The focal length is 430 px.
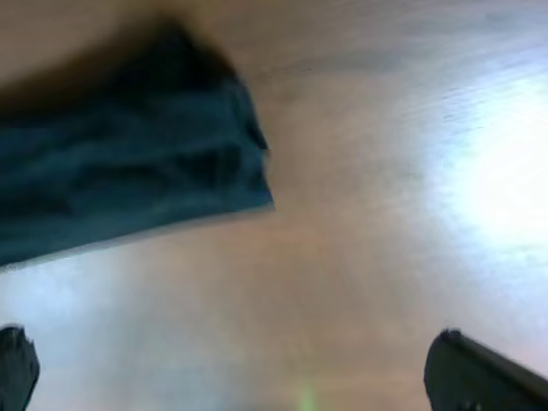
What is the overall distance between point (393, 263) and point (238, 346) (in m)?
0.130

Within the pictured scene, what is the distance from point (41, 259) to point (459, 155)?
10.25 inches

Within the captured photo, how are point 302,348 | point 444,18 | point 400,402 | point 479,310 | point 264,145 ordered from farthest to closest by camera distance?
point 400,402, point 302,348, point 479,310, point 264,145, point 444,18

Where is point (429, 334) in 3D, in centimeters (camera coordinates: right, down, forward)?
(10.5, 8.8, 30.4)

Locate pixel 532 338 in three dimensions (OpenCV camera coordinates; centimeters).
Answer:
(17.2, 8.9, 30.3)

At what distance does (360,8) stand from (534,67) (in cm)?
8.3

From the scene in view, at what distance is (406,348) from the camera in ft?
1.026

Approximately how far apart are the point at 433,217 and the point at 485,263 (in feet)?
0.163

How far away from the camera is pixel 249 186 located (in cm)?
23.0

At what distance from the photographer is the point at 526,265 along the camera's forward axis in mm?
265

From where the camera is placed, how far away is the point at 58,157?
21.4 cm

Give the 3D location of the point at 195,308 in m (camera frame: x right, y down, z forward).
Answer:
(-0.055, 0.071, 0.293)

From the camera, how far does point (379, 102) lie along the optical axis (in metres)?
0.208

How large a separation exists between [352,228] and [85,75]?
0.166 m

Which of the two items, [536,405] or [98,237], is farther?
[98,237]

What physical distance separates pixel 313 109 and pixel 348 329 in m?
0.165

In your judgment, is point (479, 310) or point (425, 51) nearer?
point (425, 51)

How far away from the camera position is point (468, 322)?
0.970 ft

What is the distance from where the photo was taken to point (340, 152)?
0.732 ft

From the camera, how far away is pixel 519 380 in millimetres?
73

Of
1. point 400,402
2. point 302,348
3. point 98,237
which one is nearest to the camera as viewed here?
point 98,237

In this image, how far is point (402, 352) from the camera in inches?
12.44
